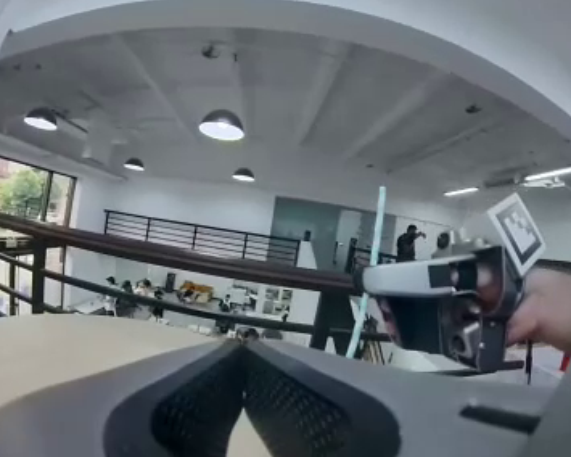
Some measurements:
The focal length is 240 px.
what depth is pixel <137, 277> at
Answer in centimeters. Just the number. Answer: 672.3
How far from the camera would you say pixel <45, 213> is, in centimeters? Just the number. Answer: 414.5
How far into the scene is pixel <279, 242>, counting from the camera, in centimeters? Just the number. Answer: 681.6
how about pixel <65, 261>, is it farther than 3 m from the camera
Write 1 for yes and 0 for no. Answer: 1
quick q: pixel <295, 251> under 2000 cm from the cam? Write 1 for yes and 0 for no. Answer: 1
